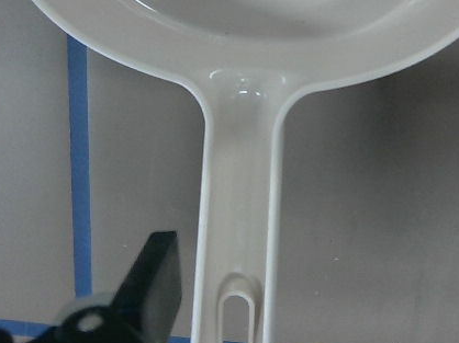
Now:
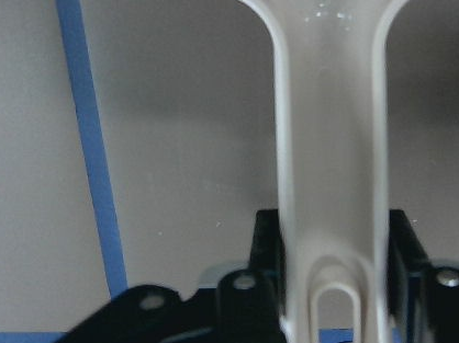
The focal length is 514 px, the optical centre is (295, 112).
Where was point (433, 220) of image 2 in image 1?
[350, 260]
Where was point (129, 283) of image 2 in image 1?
[93, 288]
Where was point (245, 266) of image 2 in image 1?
on the gripper
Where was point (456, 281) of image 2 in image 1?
on the gripper
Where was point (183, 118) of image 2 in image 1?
[157, 154]
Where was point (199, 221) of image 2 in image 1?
hidden
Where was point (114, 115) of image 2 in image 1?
[101, 145]
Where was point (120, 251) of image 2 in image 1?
[89, 258]
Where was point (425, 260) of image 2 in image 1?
on the gripper
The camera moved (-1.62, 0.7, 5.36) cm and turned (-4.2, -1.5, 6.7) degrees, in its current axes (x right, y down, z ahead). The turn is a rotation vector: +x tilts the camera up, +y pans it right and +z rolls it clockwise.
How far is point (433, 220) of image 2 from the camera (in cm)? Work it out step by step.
In image 1: (350, 260)
Lens distortion: small
Without the rotation = (350, 260) rotated by (4.2, 1.5, -6.7) degrees = (377, 212)
Shift in x = 377 - 433 = -56 px
Pixels from centre = 377 - 295 = 82 px
Depth = (focal length * move right - pixels from centre * move ahead) / shift = (514 * (-1.62) - 82 * 5.36) / (-56) = (-832.68 - 439.52) / (-56) = -1272.2 / (-56) = 22.7 cm
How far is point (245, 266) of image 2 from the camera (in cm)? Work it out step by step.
In image 1: it moves with the camera, so can't triangulate
Estimated depth ≈ 12.2 cm
